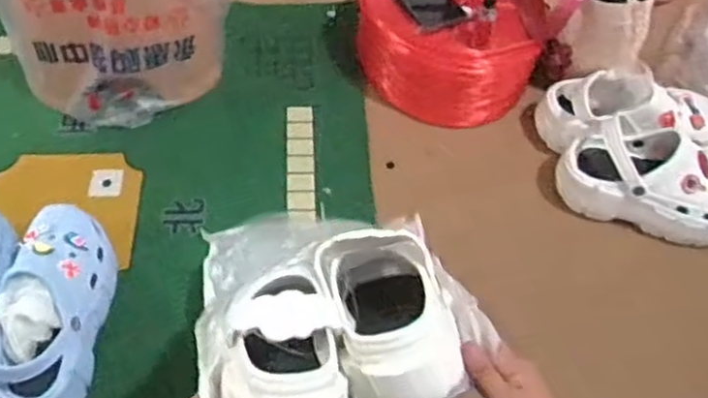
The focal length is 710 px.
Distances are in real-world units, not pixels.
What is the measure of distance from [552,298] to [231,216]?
413 mm

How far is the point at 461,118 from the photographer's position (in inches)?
40.97

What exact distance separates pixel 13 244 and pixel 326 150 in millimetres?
420

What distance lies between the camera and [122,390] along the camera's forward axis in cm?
81.6

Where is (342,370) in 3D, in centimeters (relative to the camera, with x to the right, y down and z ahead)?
(-1.1, 13.6, 59.0)

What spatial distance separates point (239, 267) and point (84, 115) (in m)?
0.36

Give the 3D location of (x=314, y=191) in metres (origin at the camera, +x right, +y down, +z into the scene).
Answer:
(-0.056, -0.012, 0.965)

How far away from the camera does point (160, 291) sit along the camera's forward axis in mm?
872

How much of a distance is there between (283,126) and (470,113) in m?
0.27

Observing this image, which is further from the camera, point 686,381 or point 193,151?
point 193,151

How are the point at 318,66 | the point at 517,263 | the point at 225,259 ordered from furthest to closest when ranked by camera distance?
the point at 318,66 > the point at 517,263 > the point at 225,259

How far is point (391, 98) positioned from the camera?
3.429 feet

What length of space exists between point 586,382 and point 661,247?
0.631ft

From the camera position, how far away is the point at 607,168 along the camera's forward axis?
35.97 inches

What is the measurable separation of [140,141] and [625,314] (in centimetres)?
66.2

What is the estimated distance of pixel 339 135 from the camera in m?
1.00

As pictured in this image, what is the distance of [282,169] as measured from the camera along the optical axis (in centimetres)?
98.1

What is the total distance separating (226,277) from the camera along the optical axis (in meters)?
0.80

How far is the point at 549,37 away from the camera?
3.136 ft

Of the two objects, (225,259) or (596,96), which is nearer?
(225,259)

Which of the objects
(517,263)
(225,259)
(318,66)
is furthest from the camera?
(318,66)

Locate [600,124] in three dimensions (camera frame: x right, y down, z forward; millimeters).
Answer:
(309, -97, 922)
